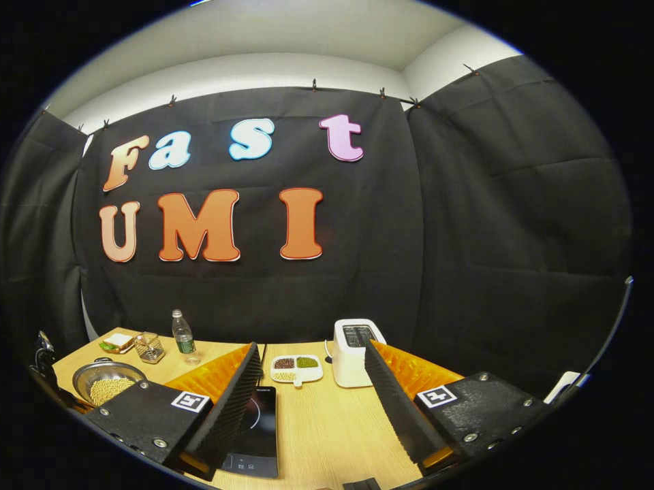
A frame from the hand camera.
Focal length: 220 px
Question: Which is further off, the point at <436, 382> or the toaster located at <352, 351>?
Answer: The toaster located at <352, 351>

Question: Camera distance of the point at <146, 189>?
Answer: About 27.7 inches

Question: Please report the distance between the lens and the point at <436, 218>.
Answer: About 35.3 inches

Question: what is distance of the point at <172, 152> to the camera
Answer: About 28.8 inches

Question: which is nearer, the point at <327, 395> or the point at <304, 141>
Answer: The point at <327, 395>

